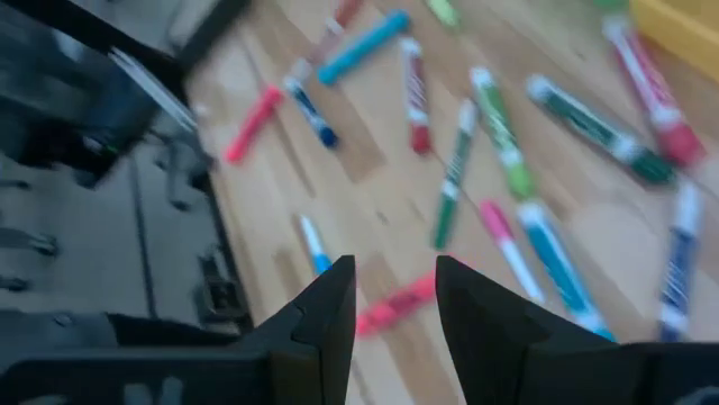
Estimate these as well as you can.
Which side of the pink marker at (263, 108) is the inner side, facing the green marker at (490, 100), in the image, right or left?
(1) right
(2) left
(1)
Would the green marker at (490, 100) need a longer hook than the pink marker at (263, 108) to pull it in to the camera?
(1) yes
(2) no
(2)
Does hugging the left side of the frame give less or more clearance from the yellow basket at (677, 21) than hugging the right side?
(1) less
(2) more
(2)
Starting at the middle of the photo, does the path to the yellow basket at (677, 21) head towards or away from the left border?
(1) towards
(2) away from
(2)
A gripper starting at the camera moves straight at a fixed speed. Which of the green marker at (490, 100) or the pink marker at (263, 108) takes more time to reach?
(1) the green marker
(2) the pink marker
(2)
